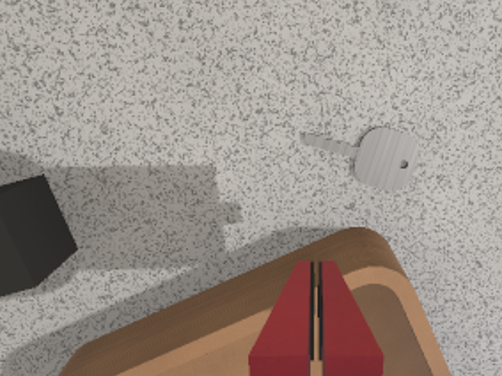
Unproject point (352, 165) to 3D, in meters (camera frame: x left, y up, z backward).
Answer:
(-0.048, 0.010, -0.205)

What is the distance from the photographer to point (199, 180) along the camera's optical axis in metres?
0.21

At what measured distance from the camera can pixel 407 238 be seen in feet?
0.69

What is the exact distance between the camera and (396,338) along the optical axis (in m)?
0.22

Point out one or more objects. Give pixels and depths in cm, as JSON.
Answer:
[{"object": "key", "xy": [377, 156], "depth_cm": 19.9}]

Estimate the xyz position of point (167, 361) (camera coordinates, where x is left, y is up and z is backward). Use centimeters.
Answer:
(3.2, -7.0, -18.6)

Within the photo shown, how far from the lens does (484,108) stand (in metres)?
0.19

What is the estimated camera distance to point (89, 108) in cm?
20.8

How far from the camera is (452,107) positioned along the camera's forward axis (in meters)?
0.19

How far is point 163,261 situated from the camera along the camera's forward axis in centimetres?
22.4

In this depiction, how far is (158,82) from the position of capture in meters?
0.20
